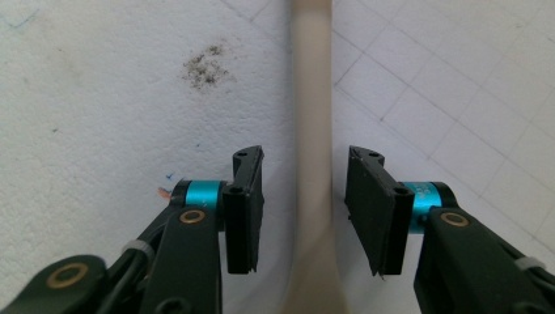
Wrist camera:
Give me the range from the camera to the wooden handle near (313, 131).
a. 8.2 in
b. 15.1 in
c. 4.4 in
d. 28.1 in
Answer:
c.
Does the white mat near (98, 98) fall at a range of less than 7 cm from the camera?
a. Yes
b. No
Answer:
b.
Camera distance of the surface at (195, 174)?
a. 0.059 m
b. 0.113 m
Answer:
b.
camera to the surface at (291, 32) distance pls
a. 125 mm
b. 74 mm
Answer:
a.
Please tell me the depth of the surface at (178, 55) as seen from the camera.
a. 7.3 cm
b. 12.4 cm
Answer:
b.
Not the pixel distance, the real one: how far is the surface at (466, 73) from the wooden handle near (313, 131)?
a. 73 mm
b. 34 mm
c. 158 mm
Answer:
a.
